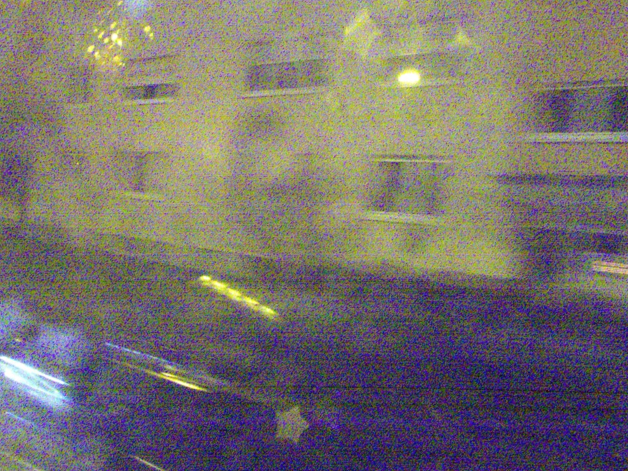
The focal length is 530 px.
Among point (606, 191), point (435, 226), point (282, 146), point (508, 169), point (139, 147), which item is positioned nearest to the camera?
point (606, 191)

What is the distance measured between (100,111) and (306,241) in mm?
9044

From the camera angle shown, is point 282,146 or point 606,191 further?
point 282,146

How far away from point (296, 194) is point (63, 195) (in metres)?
10.9

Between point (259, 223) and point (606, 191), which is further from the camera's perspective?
point (259, 223)

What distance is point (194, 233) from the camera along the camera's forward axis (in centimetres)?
1432

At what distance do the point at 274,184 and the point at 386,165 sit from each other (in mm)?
2976

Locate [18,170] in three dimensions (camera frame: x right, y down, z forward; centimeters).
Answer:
(-756, -162, 1309)

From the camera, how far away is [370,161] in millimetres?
11891

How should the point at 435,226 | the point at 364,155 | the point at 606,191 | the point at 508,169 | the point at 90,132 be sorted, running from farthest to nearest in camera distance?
the point at 90,132 → the point at 364,155 → the point at 435,226 → the point at 508,169 → the point at 606,191

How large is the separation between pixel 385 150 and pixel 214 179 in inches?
190

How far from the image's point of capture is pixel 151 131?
609 inches

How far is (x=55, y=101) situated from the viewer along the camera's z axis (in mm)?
18143

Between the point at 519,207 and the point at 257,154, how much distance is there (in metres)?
6.35

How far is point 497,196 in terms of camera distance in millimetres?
9388

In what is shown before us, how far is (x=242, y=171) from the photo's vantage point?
1378 cm

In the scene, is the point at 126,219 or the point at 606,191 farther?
the point at 126,219

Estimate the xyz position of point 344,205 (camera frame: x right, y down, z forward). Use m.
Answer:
(0.66, -0.64, 12.06)

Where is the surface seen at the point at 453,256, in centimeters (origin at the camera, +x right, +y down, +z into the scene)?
(273, 41, 1079)

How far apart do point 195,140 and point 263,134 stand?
2333 mm

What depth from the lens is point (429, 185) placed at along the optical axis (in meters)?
11.6

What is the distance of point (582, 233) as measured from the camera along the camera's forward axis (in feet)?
33.7

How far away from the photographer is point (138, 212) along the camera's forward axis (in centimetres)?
1554
